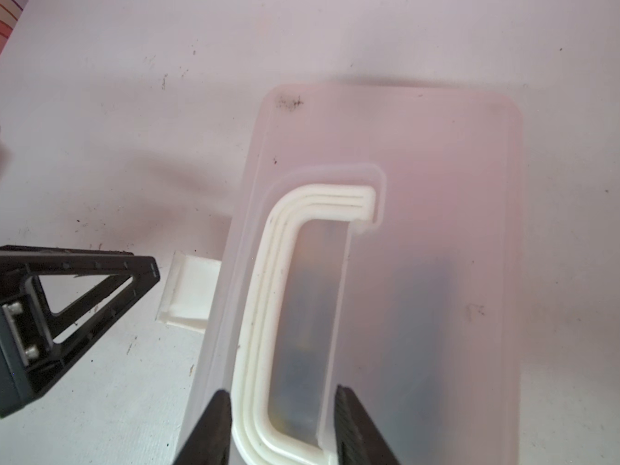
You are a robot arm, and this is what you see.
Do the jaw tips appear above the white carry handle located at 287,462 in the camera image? yes
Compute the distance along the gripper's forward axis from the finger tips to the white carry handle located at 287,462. 1.6 centimeters
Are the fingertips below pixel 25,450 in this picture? no
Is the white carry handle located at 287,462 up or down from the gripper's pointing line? down
